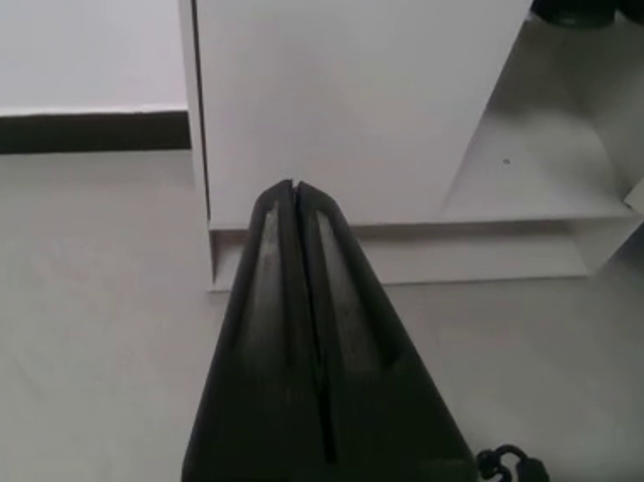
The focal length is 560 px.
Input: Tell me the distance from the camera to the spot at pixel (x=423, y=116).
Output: 0.426 metres from the camera.
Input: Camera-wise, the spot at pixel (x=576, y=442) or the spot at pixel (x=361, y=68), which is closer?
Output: The spot at pixel (x=361, y=68), I think.
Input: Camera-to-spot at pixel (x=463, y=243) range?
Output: That's 0.649 metres.
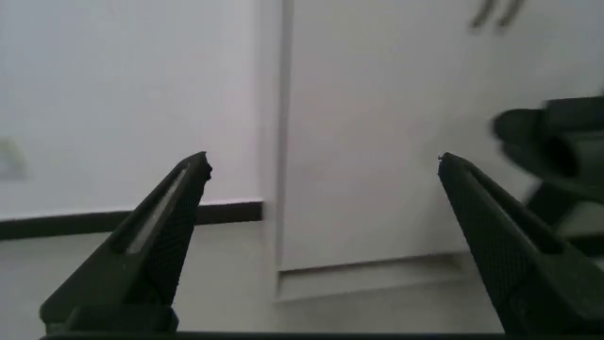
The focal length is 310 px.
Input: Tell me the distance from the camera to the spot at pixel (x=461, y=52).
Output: 0.343 metres from the camera.
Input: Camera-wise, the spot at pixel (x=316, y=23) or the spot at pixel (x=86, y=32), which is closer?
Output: The spot at pixel (x=316, y=23), I think.
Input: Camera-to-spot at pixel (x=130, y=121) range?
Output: That's 0.549 metres.
